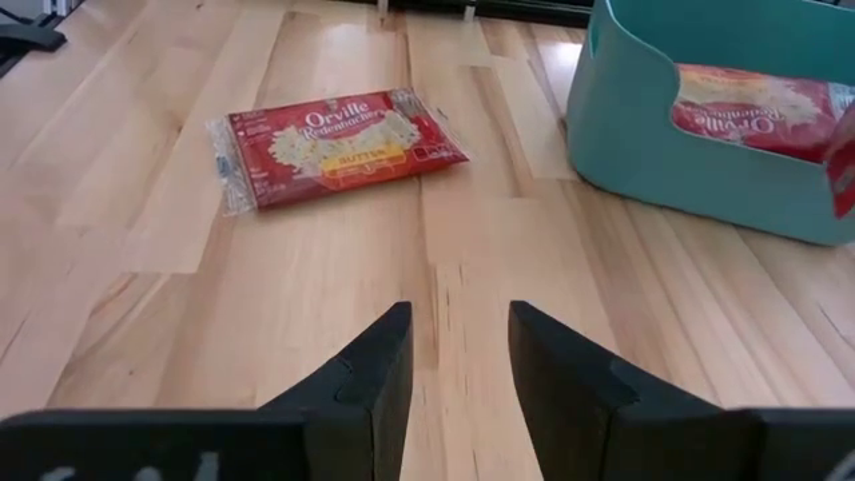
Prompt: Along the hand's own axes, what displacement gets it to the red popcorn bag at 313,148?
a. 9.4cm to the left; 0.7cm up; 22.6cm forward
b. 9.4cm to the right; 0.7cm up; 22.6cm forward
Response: a. 9.4cm to the left; 0.7cm up; 22.6cm forward

